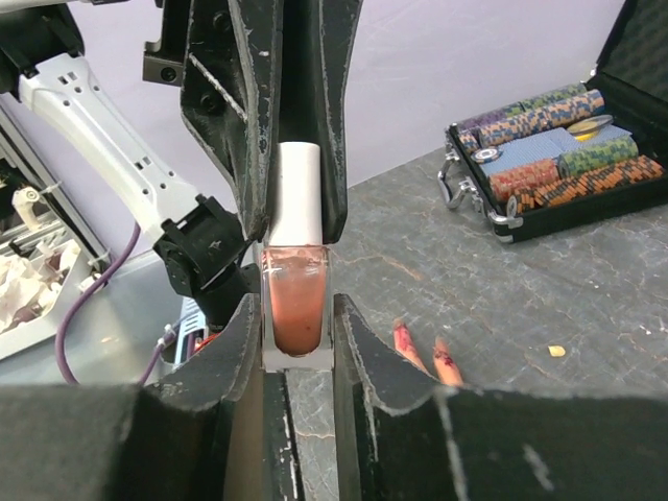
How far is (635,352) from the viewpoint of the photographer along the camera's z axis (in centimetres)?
34.5

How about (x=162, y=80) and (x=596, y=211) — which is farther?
(x=596, y=211)

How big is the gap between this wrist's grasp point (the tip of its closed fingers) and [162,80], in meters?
0.107

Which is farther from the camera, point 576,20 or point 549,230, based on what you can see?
point 576,20

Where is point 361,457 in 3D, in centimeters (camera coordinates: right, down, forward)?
(0.3, 2.6, 5.7)

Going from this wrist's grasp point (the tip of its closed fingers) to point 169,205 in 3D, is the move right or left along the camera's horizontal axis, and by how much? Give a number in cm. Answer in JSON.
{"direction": "left", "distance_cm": 15.5}

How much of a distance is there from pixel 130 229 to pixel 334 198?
28.75 inches

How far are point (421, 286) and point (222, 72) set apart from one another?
365mm

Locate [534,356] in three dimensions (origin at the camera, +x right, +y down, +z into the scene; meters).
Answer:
(0.160, 0.085, 0.370)

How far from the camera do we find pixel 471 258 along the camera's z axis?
0.495 metres

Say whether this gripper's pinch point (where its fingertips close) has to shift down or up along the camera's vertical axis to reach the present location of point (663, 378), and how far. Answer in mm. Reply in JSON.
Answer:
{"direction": "down", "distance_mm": 71}

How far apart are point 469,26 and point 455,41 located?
29mm

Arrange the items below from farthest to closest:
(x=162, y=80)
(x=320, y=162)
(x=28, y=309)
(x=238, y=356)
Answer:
1. (x=28, y=309)
2. (x=162, y=80)
3. (x=320, y=162)
4. (x=238, y=356)

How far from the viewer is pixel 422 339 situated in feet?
1.392

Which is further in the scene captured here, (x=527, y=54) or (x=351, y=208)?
(x=527, y=54)

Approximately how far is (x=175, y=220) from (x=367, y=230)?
0.265 meters

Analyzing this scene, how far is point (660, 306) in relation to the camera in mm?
370

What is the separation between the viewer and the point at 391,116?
789 mm

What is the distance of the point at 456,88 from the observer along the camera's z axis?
0.791 m

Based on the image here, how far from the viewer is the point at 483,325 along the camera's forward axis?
0.414m

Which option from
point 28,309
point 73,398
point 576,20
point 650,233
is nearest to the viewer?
point 73,398

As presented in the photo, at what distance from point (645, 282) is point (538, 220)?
0.110 metres

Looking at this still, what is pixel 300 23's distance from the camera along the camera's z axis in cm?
13.9

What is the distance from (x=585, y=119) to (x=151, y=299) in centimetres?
65.2

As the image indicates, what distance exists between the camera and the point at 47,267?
817mm

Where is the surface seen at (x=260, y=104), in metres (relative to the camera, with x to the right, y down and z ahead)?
(-0.021, -0.042, 0.129)

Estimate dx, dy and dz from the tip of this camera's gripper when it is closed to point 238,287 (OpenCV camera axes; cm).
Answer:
(-9.9, 2.5, 36.4)
